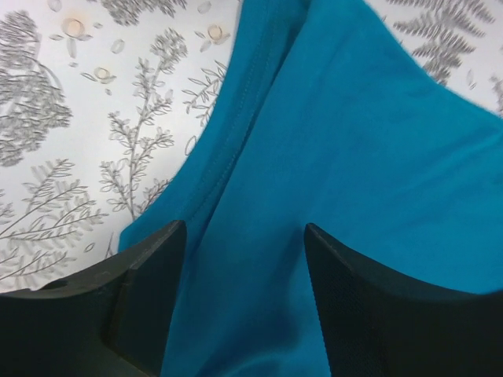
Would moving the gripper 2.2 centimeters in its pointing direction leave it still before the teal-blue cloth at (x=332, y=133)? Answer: Yep.
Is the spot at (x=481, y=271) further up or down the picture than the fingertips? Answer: Down.
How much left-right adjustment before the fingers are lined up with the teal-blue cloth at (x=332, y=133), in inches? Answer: Right by 1.8 inches.
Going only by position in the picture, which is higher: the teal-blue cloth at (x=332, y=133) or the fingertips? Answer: The teal-blue cloth at (x=332, y=133).
